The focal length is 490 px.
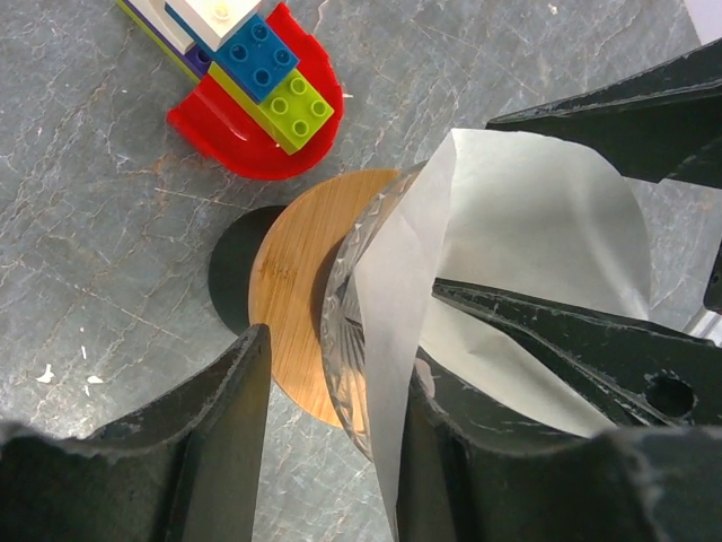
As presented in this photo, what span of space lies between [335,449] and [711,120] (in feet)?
0.95

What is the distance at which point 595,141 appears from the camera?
0.487 feet

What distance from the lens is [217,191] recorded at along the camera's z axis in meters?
0.30

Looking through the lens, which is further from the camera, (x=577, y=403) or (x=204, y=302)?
(x=204, y=302)

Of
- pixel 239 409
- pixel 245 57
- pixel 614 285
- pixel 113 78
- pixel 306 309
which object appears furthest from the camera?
pixel 113 78

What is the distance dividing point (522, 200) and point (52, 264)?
9.75 inches

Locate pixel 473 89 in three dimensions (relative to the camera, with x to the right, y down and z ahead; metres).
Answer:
(0.084, -0.137, 0.375)

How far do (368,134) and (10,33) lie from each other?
214 millimetres

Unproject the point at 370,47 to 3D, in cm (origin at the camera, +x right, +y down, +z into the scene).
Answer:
(0.6, -15.3, 33.6)

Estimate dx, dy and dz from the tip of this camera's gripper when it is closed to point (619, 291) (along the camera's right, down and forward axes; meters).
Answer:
(0.088, -0.013, 0.000)

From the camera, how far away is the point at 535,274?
15.5cm

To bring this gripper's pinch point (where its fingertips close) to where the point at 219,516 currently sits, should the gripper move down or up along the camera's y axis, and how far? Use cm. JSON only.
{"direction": "down", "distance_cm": 2.2}

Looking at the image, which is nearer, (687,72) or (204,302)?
(687,72)

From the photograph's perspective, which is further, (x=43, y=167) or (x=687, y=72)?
(x=43, y=167)

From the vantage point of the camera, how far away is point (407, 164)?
0.35 m

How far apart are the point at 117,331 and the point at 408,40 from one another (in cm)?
27.6

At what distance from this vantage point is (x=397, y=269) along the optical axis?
0.366ft

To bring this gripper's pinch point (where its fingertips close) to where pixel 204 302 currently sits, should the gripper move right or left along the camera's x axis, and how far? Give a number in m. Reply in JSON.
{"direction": "left", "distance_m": 0.086}

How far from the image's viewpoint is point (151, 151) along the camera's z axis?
0.28 metres

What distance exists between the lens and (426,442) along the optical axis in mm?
82

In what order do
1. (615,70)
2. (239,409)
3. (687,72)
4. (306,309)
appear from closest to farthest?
(239,409)
(687,72)
(306,309)
(615,70)

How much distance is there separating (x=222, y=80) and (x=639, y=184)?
0.39m

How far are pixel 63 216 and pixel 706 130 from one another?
0.28 metres

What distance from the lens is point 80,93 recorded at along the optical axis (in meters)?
0.26

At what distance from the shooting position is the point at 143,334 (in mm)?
282

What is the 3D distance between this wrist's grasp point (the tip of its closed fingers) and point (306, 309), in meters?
0.03

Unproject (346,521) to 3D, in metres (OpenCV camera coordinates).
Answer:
(-0.011, 0.179, 0.347)
